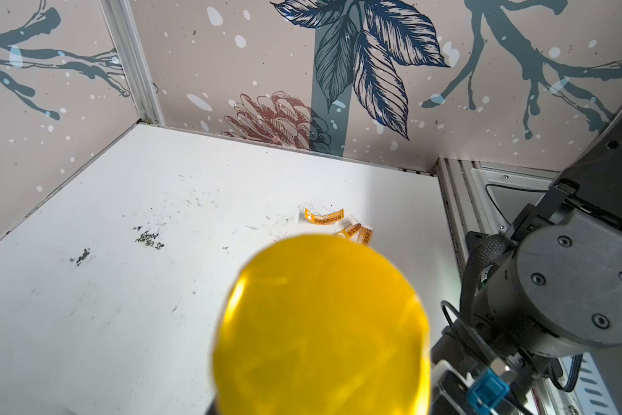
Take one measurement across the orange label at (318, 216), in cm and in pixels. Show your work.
Physical span: about 6.8 cm
Edges: (304, 216), (343, 217)
Span in the image = sqrt((343 - 304)^2 + (217 - 216)^2) = 39 px
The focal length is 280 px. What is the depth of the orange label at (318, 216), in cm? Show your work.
Depth = focal length * physical span / span in the image = 280 * 6.8 / 39 = 48.8 cm
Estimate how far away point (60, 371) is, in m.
0.324
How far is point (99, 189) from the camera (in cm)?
53.0
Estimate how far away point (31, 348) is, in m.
0.338
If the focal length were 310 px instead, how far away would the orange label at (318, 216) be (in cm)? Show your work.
Depth = focal length * physical span / span in the image = 310 * 6.8 / 39 = 54.1 cm
